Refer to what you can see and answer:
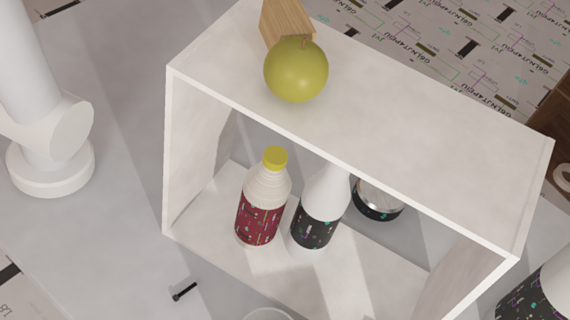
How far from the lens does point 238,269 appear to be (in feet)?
2.536

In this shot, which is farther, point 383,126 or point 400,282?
point 400,282

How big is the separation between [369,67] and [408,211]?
1.215ft

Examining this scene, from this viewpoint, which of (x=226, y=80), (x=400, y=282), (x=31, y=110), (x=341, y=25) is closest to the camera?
(x=226, y=80)

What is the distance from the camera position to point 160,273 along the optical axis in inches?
29.78

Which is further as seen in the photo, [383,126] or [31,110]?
[31,110]

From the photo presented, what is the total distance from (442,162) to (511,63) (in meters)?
1.974

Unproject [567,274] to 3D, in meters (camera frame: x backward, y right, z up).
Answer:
(-0.630, 0.317, -0.129)

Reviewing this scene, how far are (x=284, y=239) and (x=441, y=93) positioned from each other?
0.337 metres

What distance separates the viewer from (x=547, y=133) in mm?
2069

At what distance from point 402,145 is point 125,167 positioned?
1.556ft

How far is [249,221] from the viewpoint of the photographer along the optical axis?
0.740m

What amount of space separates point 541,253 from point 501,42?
169.0 centimetres

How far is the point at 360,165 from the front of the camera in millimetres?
509

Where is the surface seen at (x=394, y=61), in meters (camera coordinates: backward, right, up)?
(-0.607, 0.118, 0.107)

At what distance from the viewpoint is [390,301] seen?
78.7 cm

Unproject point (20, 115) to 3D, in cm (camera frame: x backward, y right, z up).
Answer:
(-67.3, -31.8, 5.4)

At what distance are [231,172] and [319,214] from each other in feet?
0.716

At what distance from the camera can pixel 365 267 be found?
81.2 centimetres

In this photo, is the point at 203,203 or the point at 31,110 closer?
the point at 31,110

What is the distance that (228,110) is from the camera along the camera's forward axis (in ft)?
2.491

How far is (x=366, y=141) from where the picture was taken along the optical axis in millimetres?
528

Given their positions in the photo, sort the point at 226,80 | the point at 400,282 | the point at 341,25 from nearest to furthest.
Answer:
the point at 226,80, the point at 400,282, the point at 341,25
